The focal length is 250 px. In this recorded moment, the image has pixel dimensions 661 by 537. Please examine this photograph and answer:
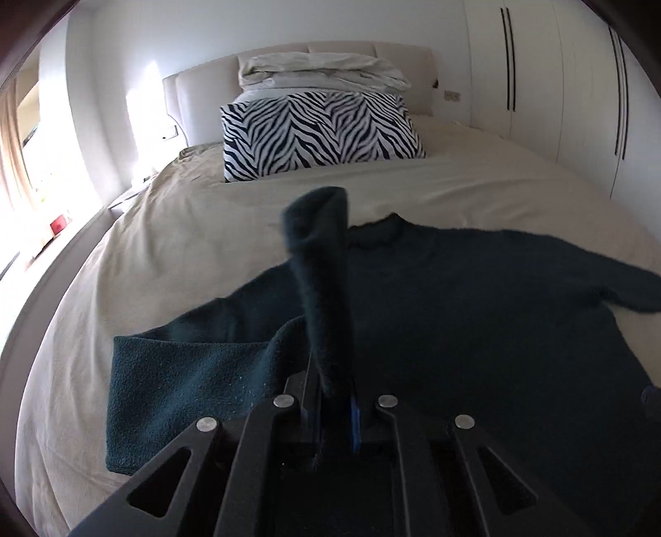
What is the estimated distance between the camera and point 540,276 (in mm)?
240

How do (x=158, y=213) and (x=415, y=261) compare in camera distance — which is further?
(x=158, y=213)

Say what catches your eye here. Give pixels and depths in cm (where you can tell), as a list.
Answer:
- sleeve (322, 264)
- zebra-striped pillow (318, 132): 62.4 cm

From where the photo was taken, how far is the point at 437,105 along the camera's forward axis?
1618 millimetres

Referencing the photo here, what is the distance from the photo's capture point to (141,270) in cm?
34.0

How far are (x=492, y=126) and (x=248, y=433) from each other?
96.78 inches

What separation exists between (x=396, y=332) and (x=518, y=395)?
4.94 inches

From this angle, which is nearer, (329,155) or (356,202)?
(356,202)

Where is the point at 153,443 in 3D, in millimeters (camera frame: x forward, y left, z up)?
(129, 136, -123)

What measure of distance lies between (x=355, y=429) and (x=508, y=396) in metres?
0.167

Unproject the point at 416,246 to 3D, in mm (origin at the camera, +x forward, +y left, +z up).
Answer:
(307, -108, 47)

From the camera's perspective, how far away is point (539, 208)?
1.255 feet

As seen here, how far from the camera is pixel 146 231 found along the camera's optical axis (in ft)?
1.514

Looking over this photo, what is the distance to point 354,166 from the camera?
1.990 feet

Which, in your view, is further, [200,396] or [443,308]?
[443,308]

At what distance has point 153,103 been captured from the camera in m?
1.139

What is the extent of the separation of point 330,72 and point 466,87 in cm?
174.7

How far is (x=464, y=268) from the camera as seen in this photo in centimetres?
26.8
